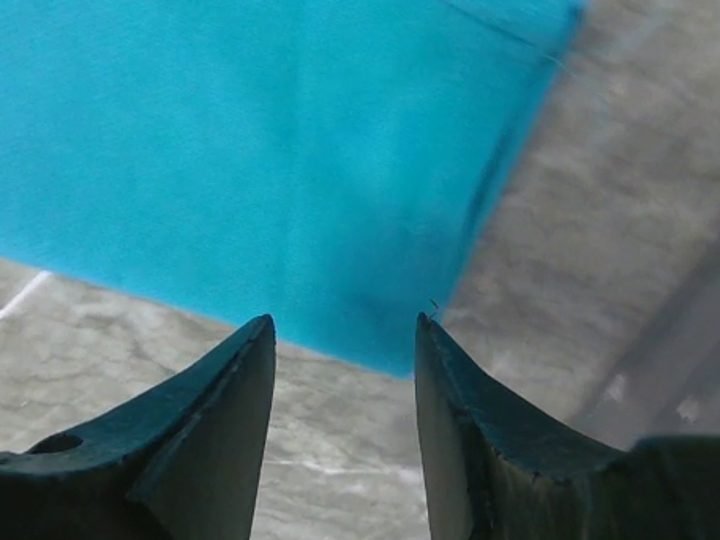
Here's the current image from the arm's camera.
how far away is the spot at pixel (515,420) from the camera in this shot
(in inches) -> Around 3 in.
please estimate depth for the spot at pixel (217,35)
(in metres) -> Around 0.16 m.
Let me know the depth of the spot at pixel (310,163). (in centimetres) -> Around 17 cm.
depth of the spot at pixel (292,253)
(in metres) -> Around 0.18 m.
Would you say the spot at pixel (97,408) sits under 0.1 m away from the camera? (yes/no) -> No.
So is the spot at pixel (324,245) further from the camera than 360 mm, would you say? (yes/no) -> No.
